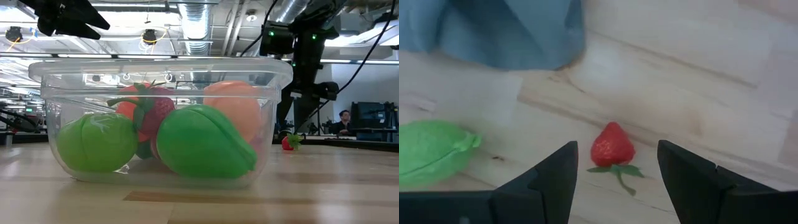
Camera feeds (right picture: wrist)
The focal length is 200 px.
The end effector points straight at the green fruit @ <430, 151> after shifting 124 mm left and 16 mm down.
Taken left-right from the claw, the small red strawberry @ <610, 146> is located 2 mm left.
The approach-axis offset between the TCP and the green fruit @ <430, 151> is 21 mm.
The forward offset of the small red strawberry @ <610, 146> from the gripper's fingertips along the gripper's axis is 28 mm.
